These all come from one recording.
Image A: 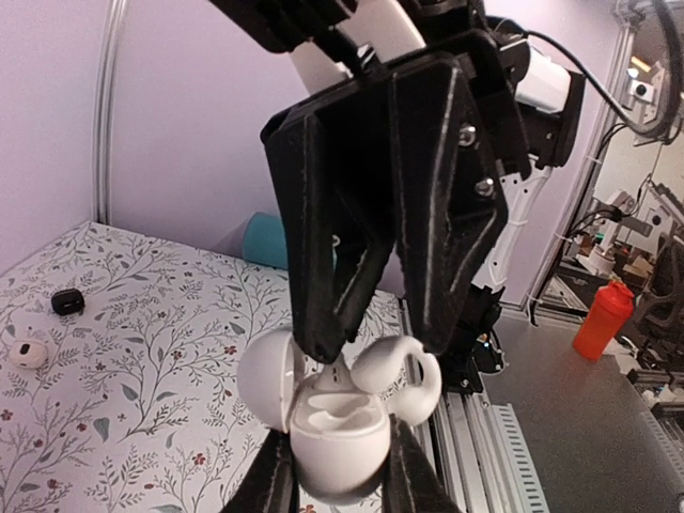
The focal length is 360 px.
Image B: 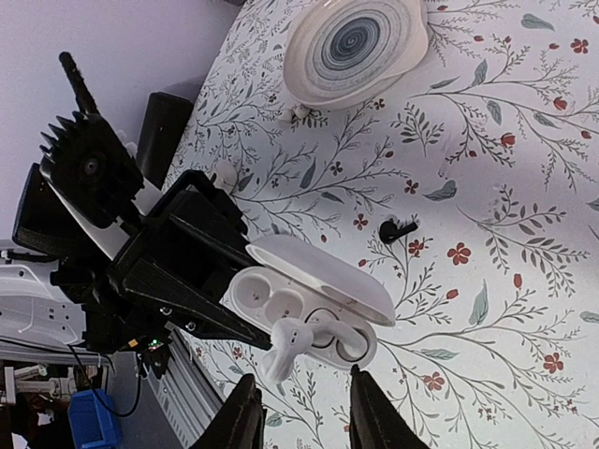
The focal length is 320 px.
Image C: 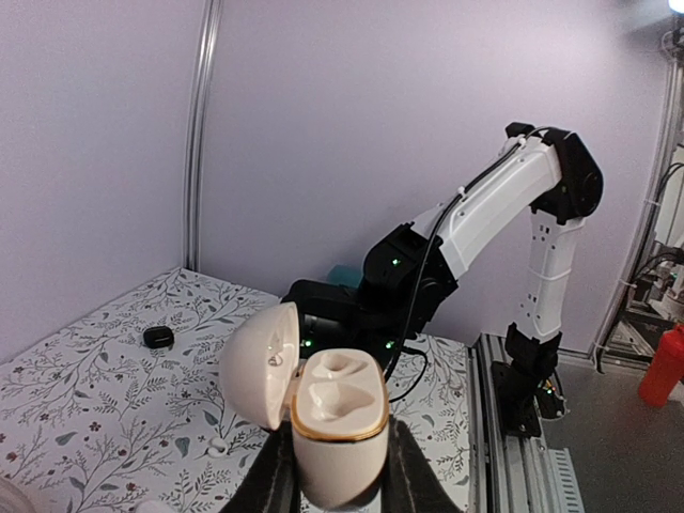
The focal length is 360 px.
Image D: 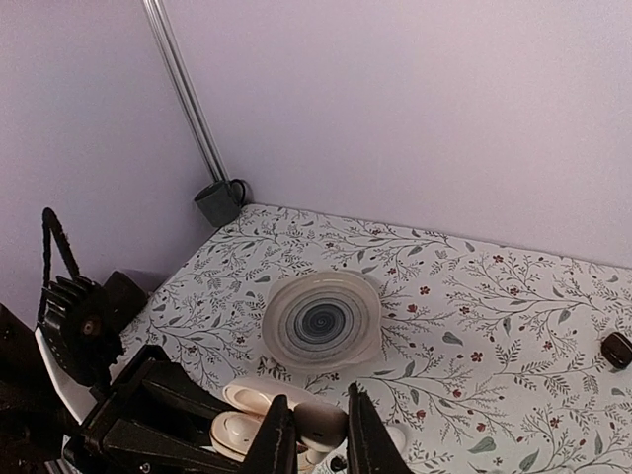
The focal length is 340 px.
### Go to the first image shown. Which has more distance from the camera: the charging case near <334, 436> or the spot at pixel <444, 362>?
The spot at pixel <444, 362>.

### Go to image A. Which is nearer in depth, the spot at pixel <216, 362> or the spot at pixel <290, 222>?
Looks like the spot at pixel <290, 222>.

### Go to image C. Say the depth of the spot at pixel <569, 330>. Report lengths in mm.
697 mm or so.

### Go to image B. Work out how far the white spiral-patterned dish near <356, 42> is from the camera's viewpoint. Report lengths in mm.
Maybe 306 mm.

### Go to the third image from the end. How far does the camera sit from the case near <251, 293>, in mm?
The depth is 129 mm.

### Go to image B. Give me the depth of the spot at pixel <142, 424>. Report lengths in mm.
Roughly 515 mm from the viewpoint.

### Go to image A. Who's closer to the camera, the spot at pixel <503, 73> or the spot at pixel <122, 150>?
Going with the spot at pixel <503, 73>.

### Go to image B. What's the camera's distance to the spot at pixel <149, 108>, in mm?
Its depth is about 557 mm.

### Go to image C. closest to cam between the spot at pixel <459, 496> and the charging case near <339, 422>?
The charging case near <339, 422> is closer.

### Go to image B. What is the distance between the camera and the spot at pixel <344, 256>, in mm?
Somewhere near 279 mm.

